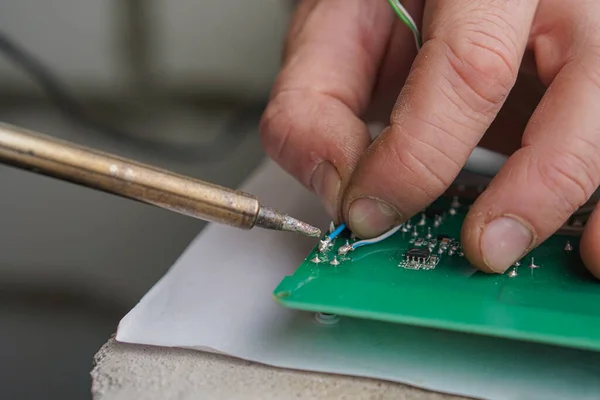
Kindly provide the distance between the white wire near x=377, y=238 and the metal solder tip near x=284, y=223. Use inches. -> About 0.9 inches.
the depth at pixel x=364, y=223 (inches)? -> About 7.6 inches.
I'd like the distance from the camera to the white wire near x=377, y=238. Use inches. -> About 7.8 inches.
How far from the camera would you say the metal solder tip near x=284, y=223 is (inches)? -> About 7.2 inches.
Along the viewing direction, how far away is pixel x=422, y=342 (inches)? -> About 6.9 inches.
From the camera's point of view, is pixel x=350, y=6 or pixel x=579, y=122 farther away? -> Pixel x=350, y=6.
